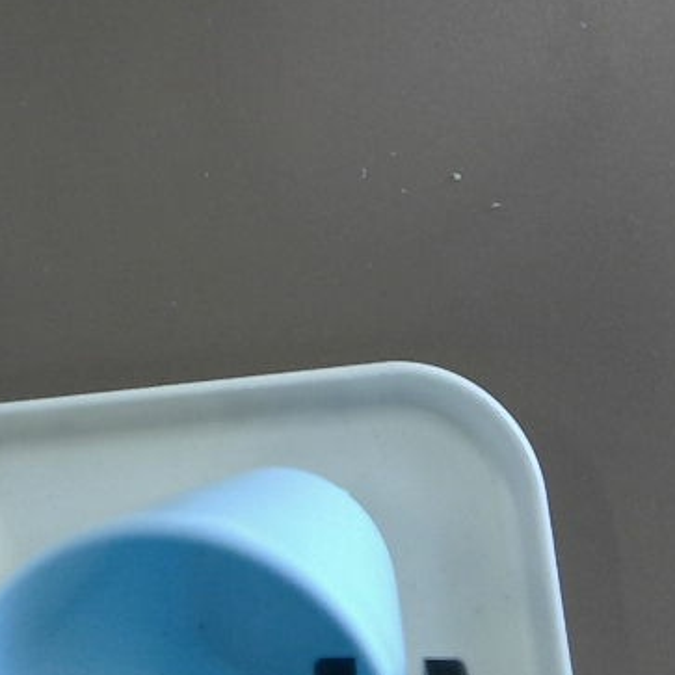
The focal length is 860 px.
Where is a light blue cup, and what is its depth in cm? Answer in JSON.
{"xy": [257, 577], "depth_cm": 21.2}
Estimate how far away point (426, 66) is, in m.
0.239
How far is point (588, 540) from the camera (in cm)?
21.3
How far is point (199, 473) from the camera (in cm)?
22.7
